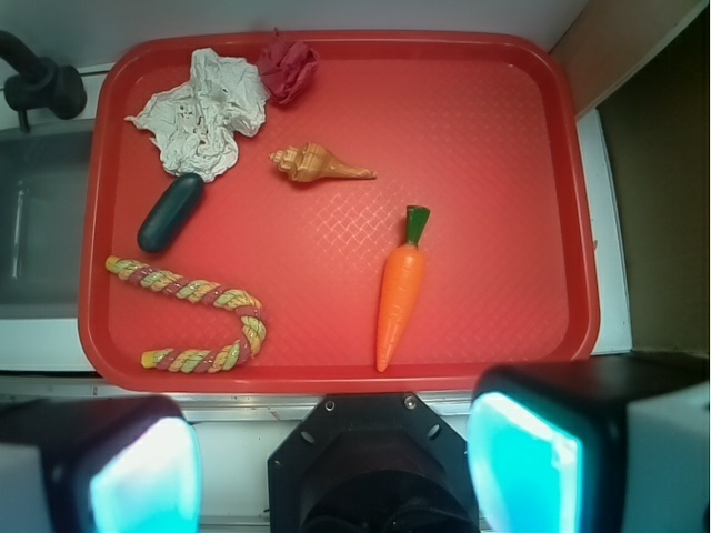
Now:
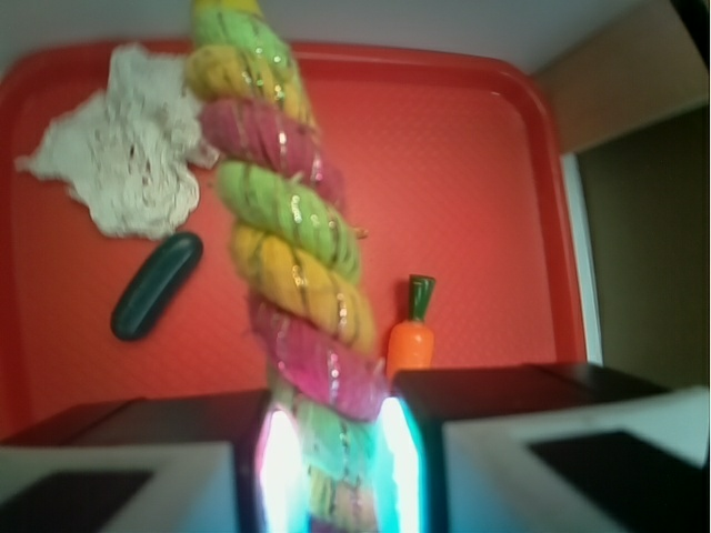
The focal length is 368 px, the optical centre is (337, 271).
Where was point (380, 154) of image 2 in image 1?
[392, 116]
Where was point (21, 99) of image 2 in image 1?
[134, 77]
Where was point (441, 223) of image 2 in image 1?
[446, 173]
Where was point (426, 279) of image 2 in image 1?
[418, 208]
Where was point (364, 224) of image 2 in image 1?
[374, 171]
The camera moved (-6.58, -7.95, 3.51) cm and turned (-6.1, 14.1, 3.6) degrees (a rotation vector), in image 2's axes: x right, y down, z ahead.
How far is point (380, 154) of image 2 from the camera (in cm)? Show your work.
Match in image 1: (392, 116)
Lens distortion: small
Corrected for the turn = (392, 116) rotated by (6.1, -14.1, -3.6) degrees = (290, 68)
Parallax in x = 290 - 380 = -90 px
Pixels from centre = 290 - 337 = -47 px
Depth = (focal length * move right - pixels from centre * move ahead) / parallax = (368 * (-6.58) - (-47) * 3.51) / (-90) = (-2421.44 - (-164.97)) / (-90) = -2256.47 / (-90) = 25.1 cm
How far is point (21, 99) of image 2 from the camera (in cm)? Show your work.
Match in image 1: (134, 77)
Lens distortion: too large to triangulate
Depth ~ 19.1 cm
